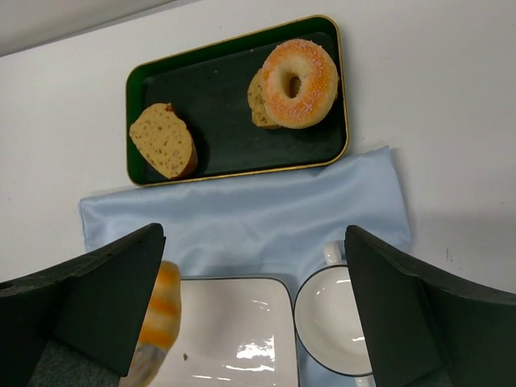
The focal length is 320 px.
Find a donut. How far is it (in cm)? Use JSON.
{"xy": [296, 60], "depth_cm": 33.0}
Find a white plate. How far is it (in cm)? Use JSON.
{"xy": [237, 336], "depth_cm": 38.1}
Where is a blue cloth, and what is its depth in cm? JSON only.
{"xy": [268, 223], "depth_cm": 38.5}
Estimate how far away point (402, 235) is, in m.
0.331
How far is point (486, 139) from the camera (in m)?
0.320
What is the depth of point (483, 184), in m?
0.319
